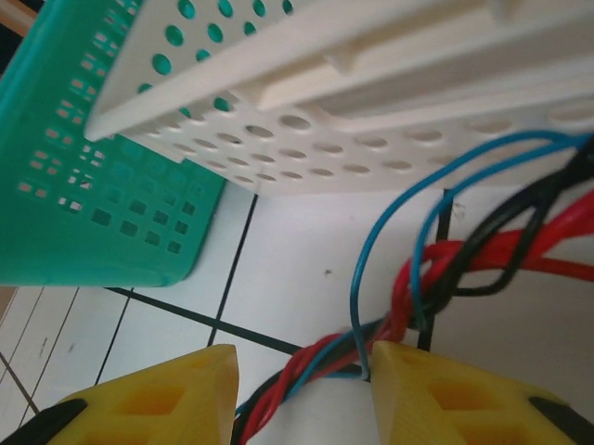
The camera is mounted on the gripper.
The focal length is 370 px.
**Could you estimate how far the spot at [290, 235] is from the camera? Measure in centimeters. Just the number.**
16.2

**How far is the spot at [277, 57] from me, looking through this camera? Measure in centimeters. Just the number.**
6.0

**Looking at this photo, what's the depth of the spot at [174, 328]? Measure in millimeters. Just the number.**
194

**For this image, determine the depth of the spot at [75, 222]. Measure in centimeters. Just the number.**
14.2

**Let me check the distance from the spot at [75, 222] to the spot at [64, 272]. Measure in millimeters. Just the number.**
23

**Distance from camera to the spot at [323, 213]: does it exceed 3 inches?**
Yep

